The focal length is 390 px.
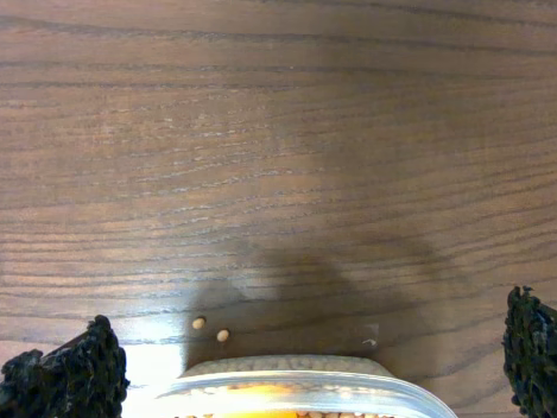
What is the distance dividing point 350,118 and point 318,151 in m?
0.026

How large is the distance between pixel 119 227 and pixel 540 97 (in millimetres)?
252

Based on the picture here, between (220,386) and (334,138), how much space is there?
0.138 metres

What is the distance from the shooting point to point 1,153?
0.750 ft

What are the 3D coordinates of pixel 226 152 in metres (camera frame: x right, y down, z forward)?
(-0.029, -0.032, 0.221)

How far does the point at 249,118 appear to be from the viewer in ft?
0.719

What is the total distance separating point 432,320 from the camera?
21.8 cm

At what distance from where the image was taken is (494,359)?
8.56 inches

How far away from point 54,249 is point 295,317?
145mm

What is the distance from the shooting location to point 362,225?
0.218 m

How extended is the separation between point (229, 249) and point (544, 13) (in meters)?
0.223

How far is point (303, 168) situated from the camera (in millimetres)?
218

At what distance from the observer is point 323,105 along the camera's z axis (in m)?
0.216

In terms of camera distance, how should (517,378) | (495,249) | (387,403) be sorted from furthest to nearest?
(495,249), (387,403), (517,378)

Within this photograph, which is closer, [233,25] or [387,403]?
[387,403]

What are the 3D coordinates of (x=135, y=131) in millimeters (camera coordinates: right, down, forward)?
(-81, -44, 223)

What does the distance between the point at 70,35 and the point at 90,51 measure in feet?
0.048

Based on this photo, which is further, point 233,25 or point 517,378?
point 233,25

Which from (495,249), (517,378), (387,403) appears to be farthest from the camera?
(495,249)

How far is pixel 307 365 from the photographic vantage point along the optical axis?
17.6 cm

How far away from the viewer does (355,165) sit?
0.711 ft

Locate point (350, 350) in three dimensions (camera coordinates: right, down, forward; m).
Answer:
(0.042, 0.083, 0.222)

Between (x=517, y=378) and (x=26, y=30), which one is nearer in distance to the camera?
(x=517, y=378)
